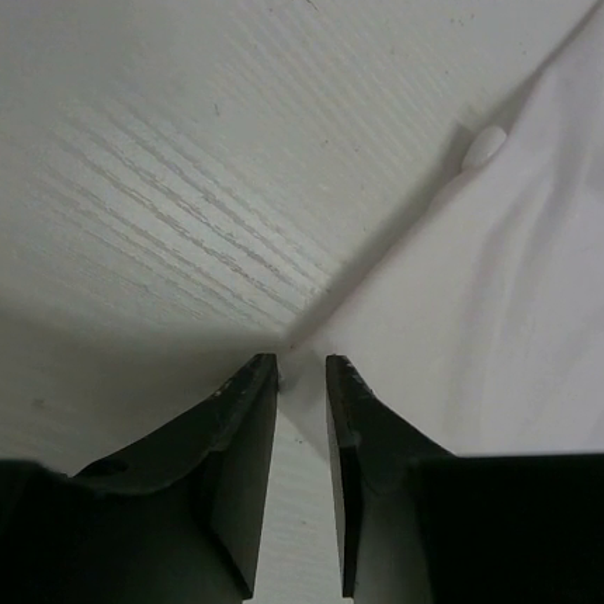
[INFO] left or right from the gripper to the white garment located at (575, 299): Right
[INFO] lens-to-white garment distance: 24.0 cm
